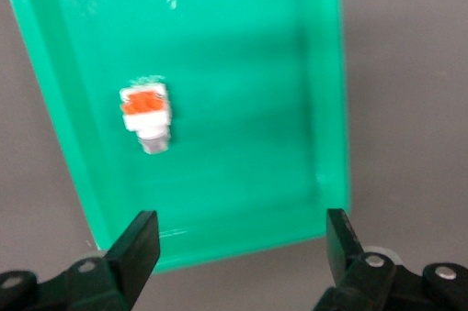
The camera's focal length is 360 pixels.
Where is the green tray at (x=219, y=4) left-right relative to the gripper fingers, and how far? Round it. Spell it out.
Left: three centimetres
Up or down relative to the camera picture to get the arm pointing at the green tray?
Up
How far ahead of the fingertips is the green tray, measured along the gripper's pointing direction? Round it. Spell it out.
Seventeen centimetres
